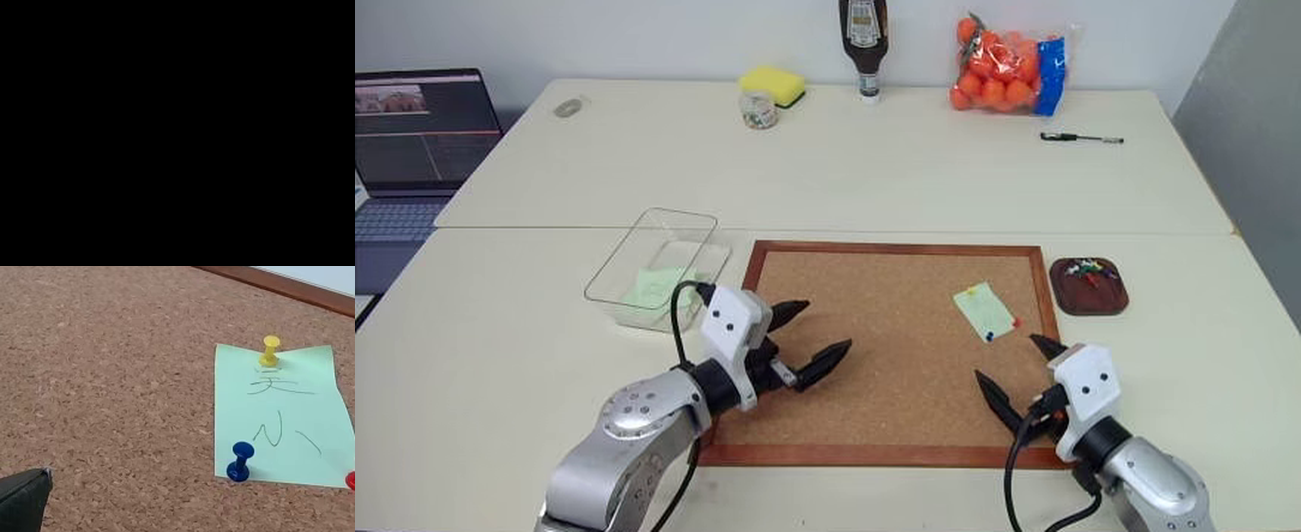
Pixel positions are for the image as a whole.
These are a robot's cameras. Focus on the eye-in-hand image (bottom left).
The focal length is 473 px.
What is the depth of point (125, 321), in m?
0.221
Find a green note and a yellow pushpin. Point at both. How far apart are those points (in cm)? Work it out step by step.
Green note: pixel (286, 417), depth ≈ 17.5 cm
Yellow pushpin: pixel (270, 349), depth ≈ 19.5 cm
Gap across the image ≈ 2.9 cm
Depth gap = 19.5 - 17.5 = 2.0 cm
Total distance = sqrt(gap across the image^2 + depth gap^2) = sqrt(2.9^2 + 2.0^2) = 3.5 cm
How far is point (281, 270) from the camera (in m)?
0.307
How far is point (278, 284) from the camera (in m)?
0.257
